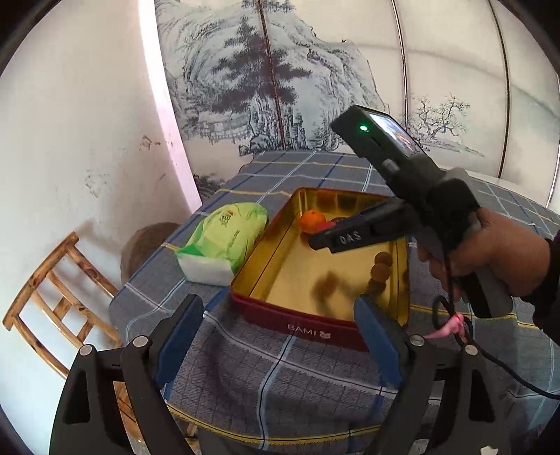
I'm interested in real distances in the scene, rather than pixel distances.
Kindly provide the distance between point (202, 181) and point (292, 220).
81.5 cm

Between point (363, 278) and point (202, 181), which is further from where the shot was taken?
point (202, 181)

is point (261, 187) behind point (361, 128) depth-wise
Answer yes or no.
yes

Tell me which of point (211, 361) and point (162, 341) is more distant from the lens.
point (211, 361)

How far does point (292, 220) lie from the point of view of this shot?
36.3 cm

Any idea how far point (363, 278) is from point (211, 361)?
20.5 cm

